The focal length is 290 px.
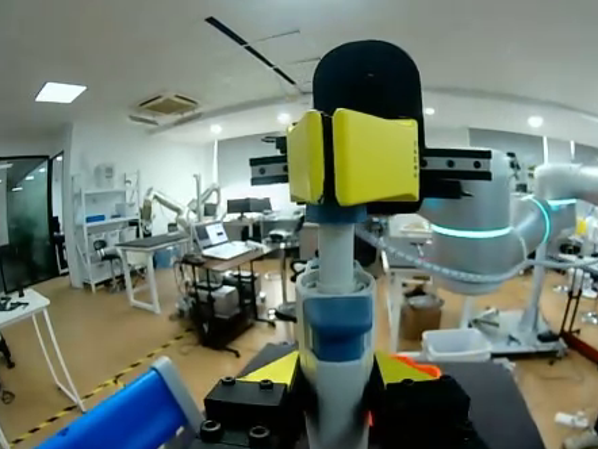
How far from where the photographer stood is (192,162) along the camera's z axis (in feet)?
19.260

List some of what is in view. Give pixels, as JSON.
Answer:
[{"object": "pipette", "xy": [336, 314]}]

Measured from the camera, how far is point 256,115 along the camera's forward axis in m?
4.477

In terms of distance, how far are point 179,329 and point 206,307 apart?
1.236 ft

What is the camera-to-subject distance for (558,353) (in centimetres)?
136.0

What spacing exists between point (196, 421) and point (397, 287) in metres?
1.708

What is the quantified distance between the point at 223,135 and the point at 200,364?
4911mm

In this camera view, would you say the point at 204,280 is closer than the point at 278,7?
No

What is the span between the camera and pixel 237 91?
354.4cm

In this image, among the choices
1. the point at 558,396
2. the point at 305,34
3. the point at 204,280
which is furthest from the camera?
the point at 204,280

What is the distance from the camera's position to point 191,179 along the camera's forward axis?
584.2cm

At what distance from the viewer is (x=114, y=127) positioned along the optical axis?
3.990m

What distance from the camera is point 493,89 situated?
274.8 centimetres

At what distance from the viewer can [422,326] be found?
6.794 feet

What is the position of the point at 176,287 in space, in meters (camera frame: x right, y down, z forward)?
(-1.717, 0.834, 3.667)

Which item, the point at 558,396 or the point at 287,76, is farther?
the point at 287,76

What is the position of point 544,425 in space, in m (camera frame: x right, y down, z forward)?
(1.304, 1.086, 0.821)

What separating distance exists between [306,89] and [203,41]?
1.805 meters
